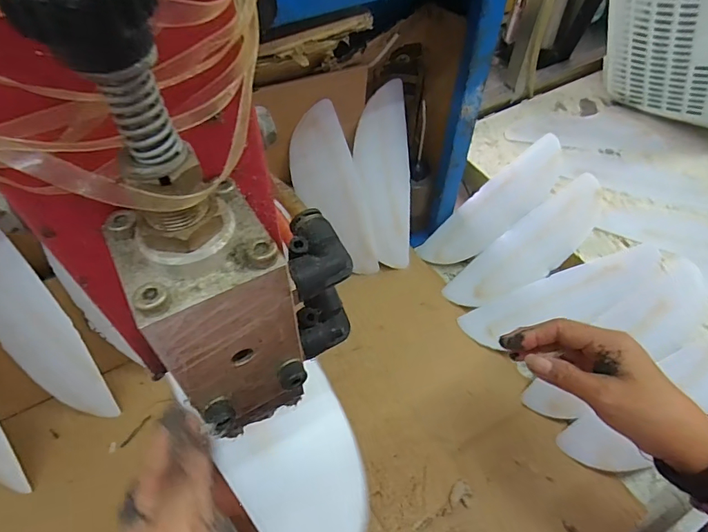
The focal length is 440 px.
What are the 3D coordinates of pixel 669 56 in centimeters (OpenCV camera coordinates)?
(40.9, -27.1, 57.4)

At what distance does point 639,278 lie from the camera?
18.68 inches

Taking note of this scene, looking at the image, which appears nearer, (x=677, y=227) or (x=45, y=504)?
(x=45, y=504)

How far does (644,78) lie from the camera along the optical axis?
2.029ft

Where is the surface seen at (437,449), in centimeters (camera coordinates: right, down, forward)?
(8.2, 18.0, 43.6)

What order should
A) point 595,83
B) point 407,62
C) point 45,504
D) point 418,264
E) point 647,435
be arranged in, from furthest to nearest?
point 595,83 → point 418,264 → point 407,62 → point 45,504 → point 647,435

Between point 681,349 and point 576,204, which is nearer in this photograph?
point 681,349

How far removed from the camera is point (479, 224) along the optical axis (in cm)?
57.6

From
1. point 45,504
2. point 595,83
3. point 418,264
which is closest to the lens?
point 45,504

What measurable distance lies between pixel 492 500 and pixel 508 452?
1.94 inches

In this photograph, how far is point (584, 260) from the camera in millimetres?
507

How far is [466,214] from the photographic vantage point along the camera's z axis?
1.924 ft

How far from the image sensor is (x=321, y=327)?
6.53 inches

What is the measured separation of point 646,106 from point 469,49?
15.82 inches

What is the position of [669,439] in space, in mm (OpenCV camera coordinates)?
(214, 118, 300)

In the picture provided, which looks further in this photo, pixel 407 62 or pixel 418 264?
pixel 418 264

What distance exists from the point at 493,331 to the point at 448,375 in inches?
2.88

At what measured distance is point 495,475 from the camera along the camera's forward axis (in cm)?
42.2

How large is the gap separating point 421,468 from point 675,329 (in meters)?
0.29

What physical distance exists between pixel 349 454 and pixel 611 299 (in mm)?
381

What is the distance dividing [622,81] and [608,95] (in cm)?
4.3

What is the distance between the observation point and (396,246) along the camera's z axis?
559 millimetres

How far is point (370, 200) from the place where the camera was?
522 mm
